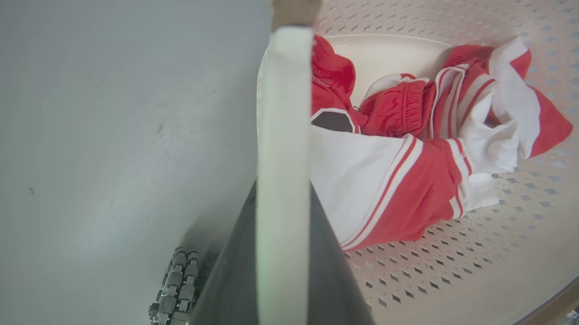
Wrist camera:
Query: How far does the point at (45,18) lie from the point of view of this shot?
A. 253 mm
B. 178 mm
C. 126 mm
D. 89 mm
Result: A.
